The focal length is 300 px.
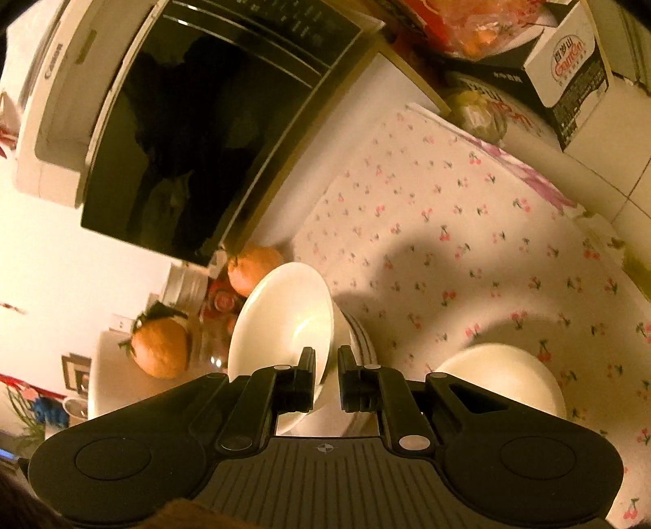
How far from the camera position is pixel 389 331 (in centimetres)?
31.5

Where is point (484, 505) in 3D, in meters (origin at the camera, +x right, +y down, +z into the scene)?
(0.027, 0.038, 0.036)

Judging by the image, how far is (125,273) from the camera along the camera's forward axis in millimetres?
784

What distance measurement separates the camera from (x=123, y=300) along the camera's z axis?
0.85 meters

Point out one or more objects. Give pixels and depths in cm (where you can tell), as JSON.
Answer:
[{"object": "cloth", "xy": [467, 244], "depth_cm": 26.6}, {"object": "white plate", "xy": [512, 370]}]

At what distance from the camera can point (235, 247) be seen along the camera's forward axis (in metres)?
0.54

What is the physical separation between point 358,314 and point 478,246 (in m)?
0.16

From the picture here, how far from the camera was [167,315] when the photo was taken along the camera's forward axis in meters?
0.45

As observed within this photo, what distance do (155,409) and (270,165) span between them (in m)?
0.46

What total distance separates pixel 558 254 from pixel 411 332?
160 mm

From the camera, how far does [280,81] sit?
0.32m

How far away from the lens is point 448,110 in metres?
0.46

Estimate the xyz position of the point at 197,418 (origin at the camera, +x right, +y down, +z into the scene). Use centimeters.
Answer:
(-3.1, 3.3, 6.3)

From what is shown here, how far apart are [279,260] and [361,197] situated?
168 mm

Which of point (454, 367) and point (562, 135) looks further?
point (562, 135)

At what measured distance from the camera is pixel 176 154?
1.126 feet

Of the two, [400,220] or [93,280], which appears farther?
[93,280]
